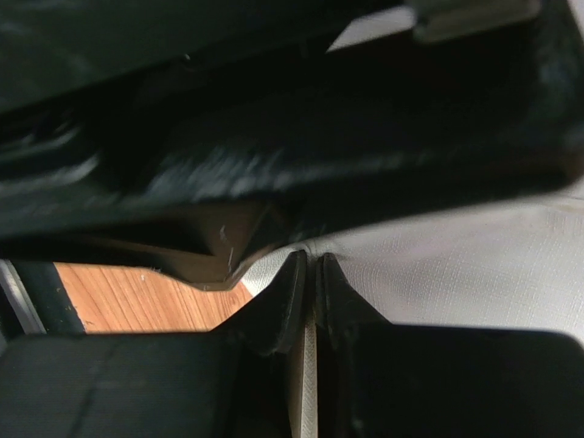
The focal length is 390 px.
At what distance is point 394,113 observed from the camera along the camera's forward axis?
4.0 cm

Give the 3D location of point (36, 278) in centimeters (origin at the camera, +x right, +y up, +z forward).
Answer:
(-13.1, -3.1, 20.6)

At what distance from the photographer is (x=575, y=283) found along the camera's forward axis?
0.148 meters

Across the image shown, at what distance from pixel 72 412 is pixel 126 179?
29mm

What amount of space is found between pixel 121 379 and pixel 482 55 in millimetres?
45

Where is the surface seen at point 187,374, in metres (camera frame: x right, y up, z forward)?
(-0.008, -0.013, 0.032)

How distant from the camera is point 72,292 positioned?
0.183m

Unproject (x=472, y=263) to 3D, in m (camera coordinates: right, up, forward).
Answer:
(0.072, -0.018, 0.152)

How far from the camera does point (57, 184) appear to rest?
0.053 meters

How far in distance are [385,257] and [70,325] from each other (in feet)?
0.532

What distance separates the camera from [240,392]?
42 mm

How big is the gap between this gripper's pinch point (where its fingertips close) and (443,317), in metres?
0.062

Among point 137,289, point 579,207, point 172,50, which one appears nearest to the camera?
point 172,50

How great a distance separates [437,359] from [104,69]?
4.3 centimetres

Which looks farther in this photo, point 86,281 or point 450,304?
point 86,281

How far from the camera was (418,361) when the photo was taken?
3.2 cm

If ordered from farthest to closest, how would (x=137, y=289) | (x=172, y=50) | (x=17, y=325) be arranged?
(x=17, y=325)
(x=137, y=289)
(x=172, y=50)

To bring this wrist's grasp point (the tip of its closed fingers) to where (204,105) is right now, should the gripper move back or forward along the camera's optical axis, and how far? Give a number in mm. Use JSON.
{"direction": "back", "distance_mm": 97}

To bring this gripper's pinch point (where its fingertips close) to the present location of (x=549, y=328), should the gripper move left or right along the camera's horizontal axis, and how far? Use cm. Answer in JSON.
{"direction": "right", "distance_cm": 9.8}

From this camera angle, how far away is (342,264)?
0.526 feet

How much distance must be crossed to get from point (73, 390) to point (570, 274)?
0.172m

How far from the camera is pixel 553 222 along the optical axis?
0.144 m

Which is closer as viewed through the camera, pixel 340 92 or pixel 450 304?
pixel 340 92

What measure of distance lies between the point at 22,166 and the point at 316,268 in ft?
0.308

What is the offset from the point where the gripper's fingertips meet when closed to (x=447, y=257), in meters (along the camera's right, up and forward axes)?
(0.056, 0.002, 0.004)

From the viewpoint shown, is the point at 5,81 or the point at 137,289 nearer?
the point at 5,81

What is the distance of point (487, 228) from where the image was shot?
14.9 centimetres
